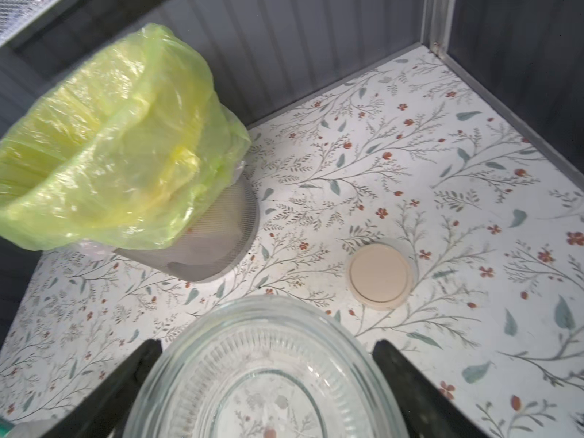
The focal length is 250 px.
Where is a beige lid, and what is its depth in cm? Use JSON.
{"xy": [379, 271], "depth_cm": 32.1}
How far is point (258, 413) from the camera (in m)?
0.079
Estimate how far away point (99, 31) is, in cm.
45.6
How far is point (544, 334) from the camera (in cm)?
24.9
